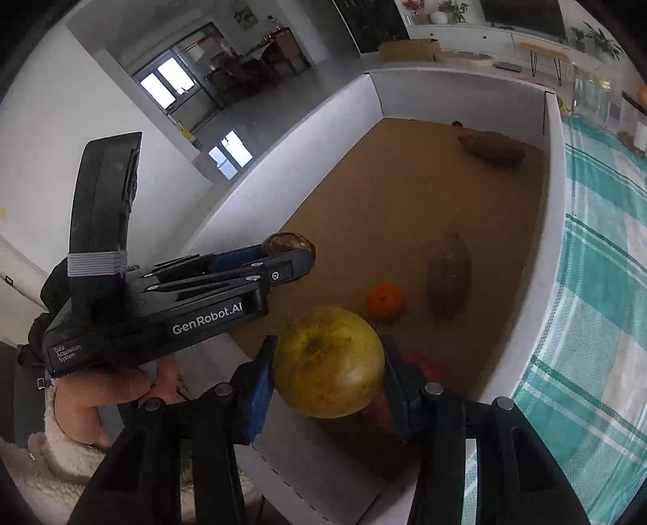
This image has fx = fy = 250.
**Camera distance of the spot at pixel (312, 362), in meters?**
0.09 meters

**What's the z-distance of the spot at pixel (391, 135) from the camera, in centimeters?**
34 centimeters

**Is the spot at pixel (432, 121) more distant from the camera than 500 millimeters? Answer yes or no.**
no

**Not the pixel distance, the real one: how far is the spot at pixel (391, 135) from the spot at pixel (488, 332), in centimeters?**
32 centimeters

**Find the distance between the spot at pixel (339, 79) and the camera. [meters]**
2.15 meters

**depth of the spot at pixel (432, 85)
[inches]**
10 inches

